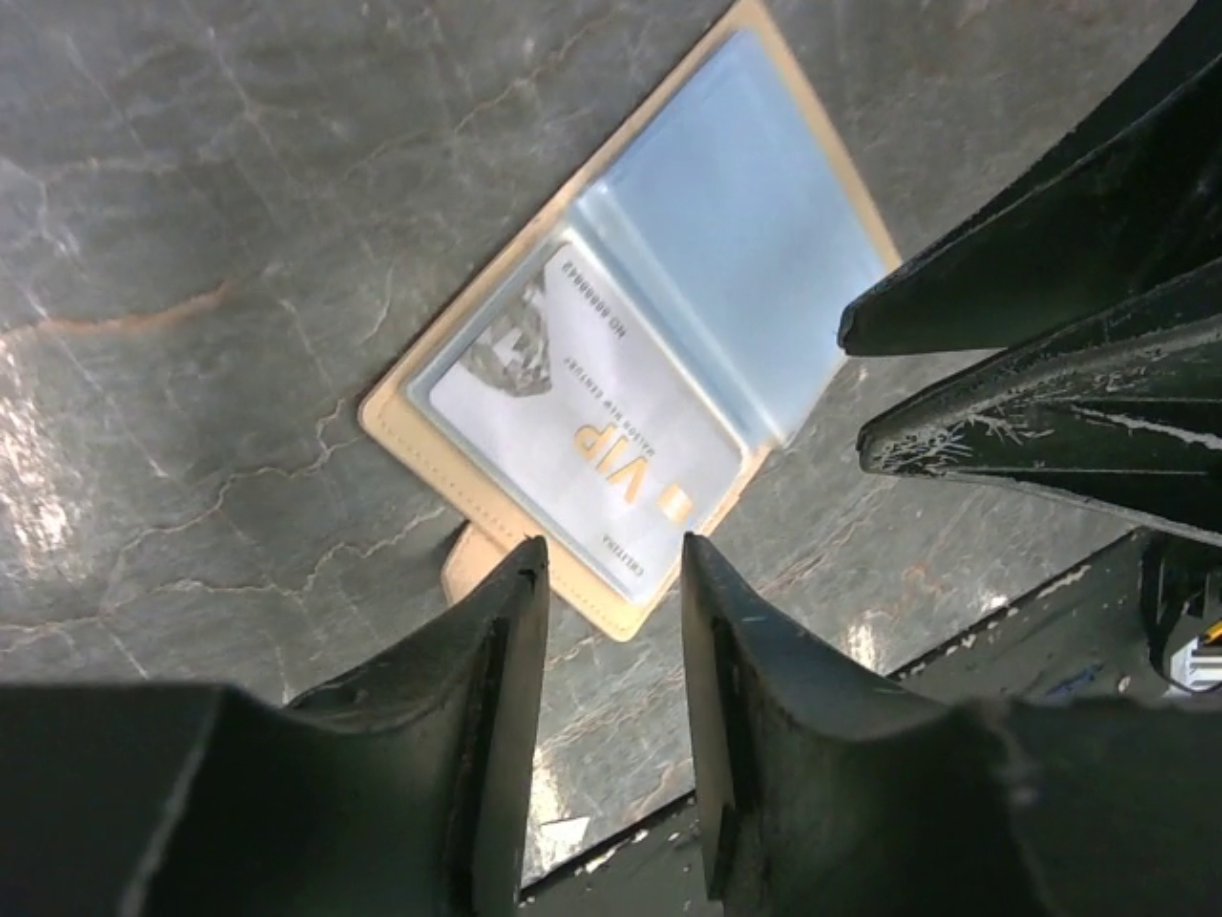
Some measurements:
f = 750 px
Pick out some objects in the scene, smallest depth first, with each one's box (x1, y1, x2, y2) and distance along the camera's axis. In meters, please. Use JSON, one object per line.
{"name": "beige cardboard piece", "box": [361, 0, 899, 640], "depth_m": 0.193}
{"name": "white VIP card", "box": [414, 241, 747, 602], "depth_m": 0.196}
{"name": "light blue card holder", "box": [407, 31, 888, 451], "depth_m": 0.212}

